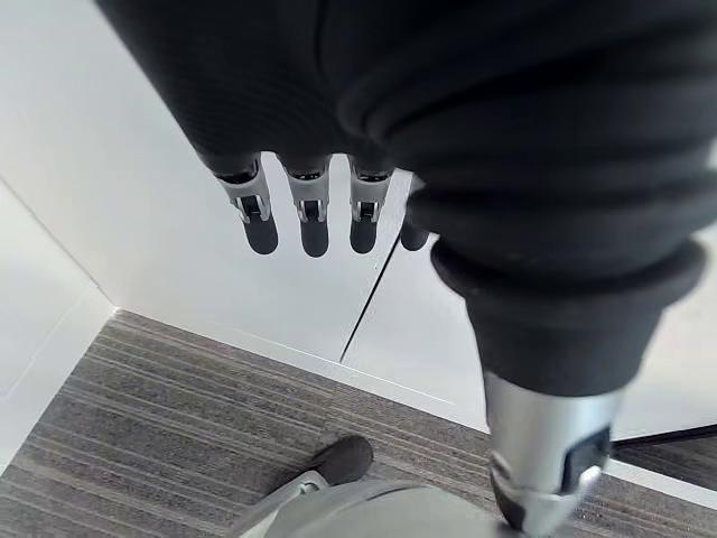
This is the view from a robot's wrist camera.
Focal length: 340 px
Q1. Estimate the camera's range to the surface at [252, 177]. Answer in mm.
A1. 135

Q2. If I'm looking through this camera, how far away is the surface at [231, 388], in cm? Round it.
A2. 62

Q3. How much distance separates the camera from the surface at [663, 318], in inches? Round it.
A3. 9

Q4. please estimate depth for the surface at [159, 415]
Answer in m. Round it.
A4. 0.58

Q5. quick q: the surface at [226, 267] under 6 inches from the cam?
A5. no

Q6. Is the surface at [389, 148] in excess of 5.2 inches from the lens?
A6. no

